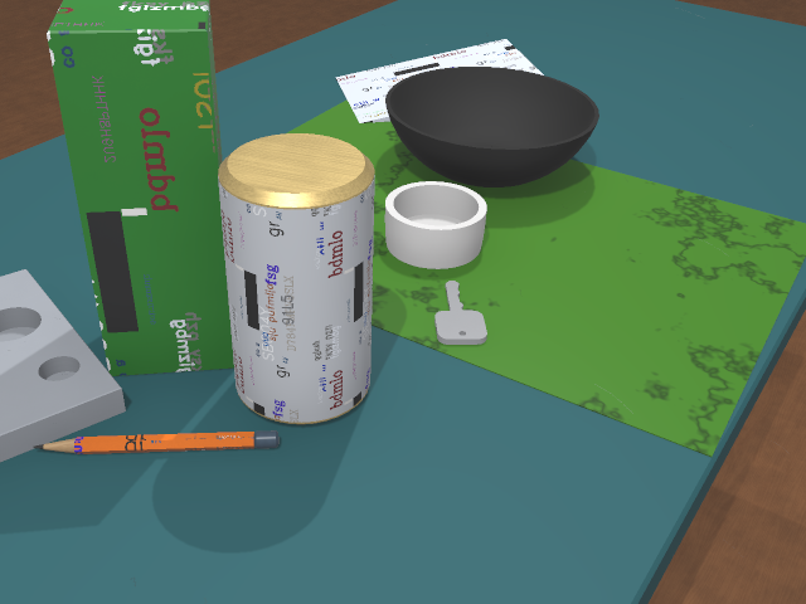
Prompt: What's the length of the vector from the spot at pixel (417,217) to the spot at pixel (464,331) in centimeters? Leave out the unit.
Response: 12.1

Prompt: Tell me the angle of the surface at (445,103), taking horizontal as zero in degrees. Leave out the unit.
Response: 55

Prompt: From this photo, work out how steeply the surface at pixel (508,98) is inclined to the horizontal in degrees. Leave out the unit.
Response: 58

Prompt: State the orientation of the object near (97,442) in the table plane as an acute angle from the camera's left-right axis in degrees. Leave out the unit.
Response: 5

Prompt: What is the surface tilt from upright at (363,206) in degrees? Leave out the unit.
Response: 0

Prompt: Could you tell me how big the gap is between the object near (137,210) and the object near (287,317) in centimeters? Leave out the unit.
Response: 0.4

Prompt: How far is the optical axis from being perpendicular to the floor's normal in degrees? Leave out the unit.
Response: 34

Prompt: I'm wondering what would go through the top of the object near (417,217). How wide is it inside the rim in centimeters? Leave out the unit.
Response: 5.2

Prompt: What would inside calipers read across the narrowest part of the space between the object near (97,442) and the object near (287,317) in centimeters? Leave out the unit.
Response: 0.8

